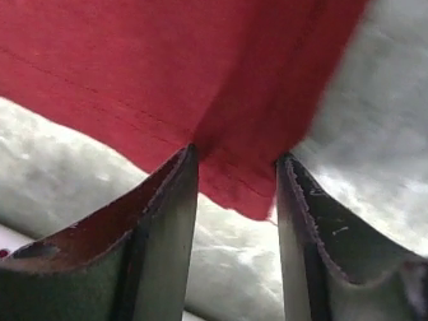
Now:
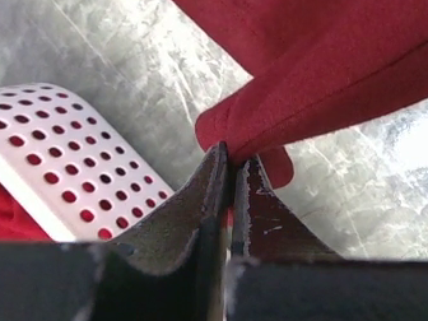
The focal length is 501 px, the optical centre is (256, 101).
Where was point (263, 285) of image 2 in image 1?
on the gripper
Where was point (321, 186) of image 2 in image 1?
[106, 168]
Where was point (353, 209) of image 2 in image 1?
hidden
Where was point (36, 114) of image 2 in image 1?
out of view
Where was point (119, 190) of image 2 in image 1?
out of view
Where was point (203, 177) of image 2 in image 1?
on the gripper
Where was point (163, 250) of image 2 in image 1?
on the gripper
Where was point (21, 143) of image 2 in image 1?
out of view
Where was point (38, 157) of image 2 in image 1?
out of view
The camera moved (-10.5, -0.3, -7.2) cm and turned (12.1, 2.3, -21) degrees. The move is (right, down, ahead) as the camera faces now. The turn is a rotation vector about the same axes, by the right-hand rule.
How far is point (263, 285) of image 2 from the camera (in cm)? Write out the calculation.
In image 1: it moves with the camera, so can't triangulate
Estimated depth ≈ 3.2 cm
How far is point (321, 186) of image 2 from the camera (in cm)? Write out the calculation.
In image 1: (106, 168)
Lens distortion: small
With the camera's turn undone = (106, 168) rotated by (-12.1, -2.3, 21) degrees = (43, 213)
Shift in x = 43 - 321 = -278 px
Pixels from centre = 43 - 256 = -213 px
Depth = (focal length · move right - pixels from centre · move ahead) / shift = (501 · (-10.5) - (-213) · (-7.2)) / (-278) = (-5260.5 - 1533.6) / (-278) = -6794.1 / (-278) = 24.4 cm
